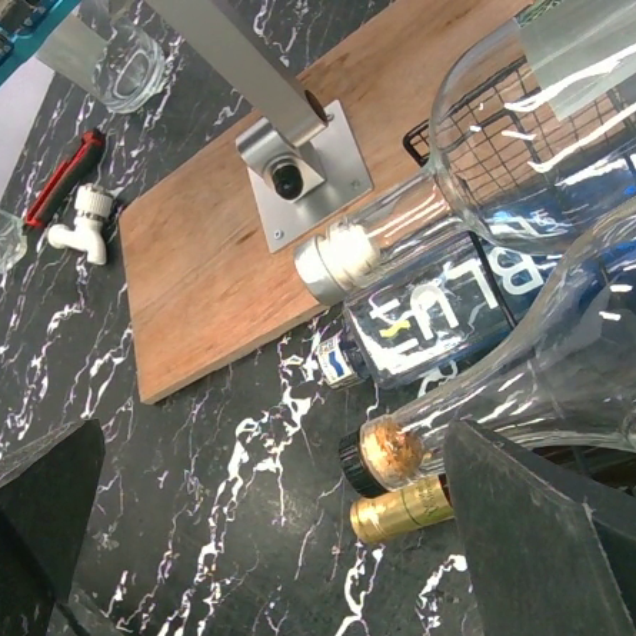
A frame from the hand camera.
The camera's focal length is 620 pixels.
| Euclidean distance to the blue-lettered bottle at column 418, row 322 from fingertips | 218 mm. |
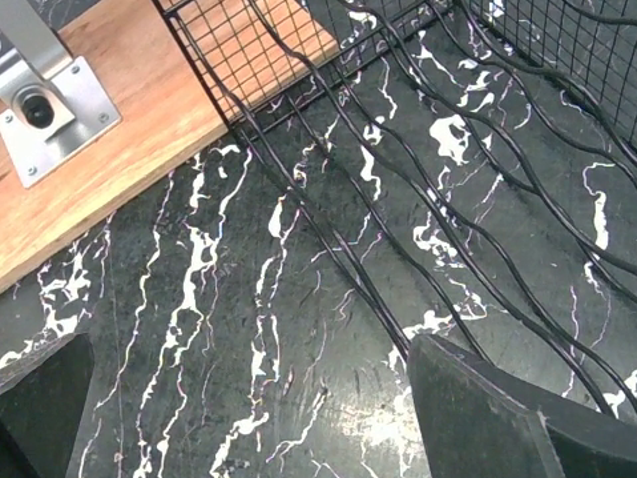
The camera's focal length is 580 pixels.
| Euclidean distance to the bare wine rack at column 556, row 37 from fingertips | 362 mm. |
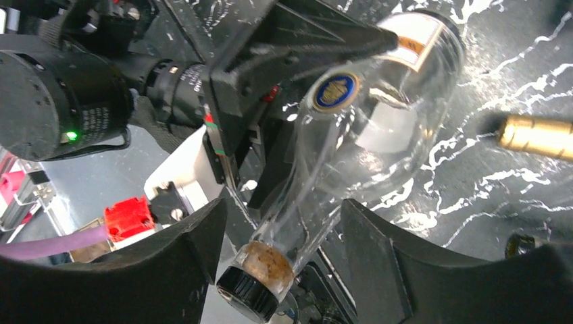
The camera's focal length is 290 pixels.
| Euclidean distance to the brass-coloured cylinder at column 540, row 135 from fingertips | 206 mm. |
